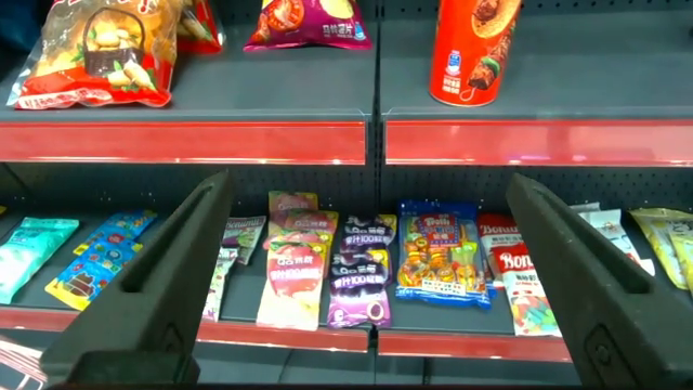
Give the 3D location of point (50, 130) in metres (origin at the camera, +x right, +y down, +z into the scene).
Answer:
(-0.303, -0.073, 0.360)

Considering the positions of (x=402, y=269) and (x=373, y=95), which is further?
(x=402, y=269)

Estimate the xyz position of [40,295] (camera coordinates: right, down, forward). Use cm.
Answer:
(-59.0, 18.1, 68.0)

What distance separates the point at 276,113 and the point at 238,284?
0.450 metres

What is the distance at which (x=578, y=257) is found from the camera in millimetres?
87

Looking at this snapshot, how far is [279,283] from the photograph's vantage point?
25.60 inches

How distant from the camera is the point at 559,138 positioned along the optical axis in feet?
0.984

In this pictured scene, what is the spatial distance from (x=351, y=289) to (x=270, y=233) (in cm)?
22.3

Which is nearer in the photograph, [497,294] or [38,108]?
[38,108]

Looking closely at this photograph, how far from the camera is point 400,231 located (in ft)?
2.334

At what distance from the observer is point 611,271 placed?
0.084 metres

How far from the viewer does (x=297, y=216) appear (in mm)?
792

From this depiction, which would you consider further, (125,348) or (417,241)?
(417,241)

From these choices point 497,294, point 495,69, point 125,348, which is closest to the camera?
point 125,348

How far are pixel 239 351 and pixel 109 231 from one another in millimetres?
468

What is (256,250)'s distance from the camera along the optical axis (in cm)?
73.4

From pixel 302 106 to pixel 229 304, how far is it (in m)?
0.458

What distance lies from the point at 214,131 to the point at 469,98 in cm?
24.0

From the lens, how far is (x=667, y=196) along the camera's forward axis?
741 mm

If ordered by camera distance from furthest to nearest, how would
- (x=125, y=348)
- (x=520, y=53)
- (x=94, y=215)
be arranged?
1. (x=94, y=215)
2. (x=520, y=53)
3. (x=125, y=348)

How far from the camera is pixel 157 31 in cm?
38.1

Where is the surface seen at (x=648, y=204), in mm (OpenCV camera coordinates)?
(658, 5, 757)

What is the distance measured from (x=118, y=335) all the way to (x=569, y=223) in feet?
0.370
